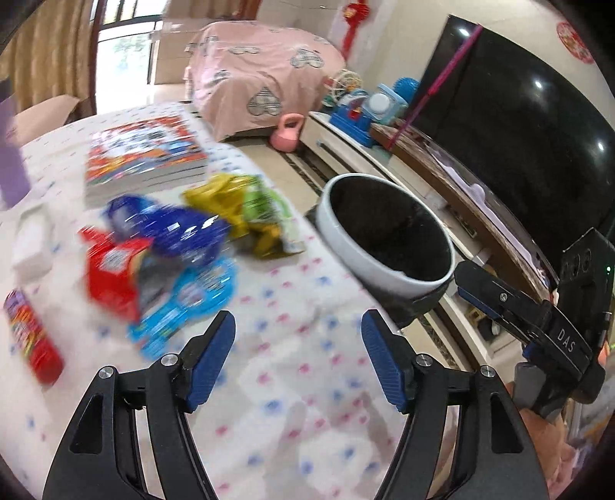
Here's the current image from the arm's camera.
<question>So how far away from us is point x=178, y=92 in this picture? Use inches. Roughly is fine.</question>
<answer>82 in.</answer>
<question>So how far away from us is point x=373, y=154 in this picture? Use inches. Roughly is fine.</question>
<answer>39 in.</answer>
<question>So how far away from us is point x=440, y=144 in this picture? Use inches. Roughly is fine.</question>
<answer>34 in.</answer>
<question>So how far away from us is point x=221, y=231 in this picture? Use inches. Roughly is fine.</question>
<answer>7 in.</answer>
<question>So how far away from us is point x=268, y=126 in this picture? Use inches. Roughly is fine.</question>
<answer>52 in.</answer>
